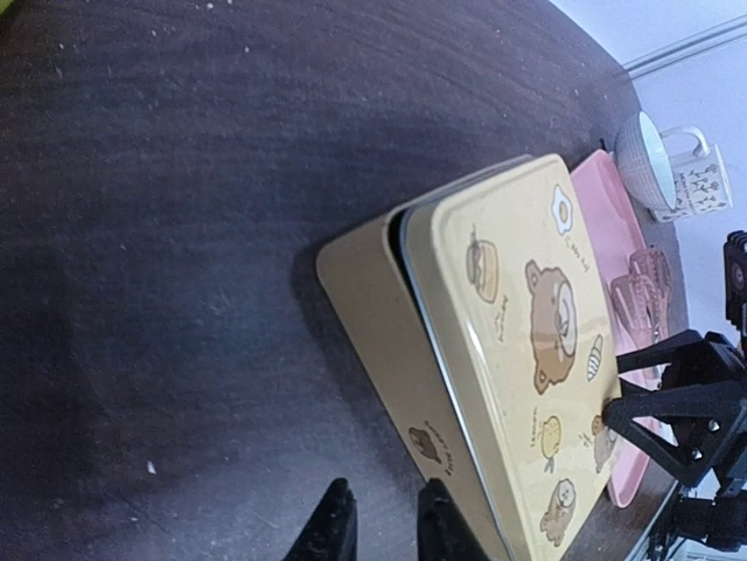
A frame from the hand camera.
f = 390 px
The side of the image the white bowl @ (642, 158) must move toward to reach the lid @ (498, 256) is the left.
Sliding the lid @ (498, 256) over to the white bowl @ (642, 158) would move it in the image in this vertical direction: up.
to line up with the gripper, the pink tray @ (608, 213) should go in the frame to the left.
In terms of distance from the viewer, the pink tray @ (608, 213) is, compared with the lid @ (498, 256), farther.
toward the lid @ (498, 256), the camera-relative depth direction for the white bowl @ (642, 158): closer
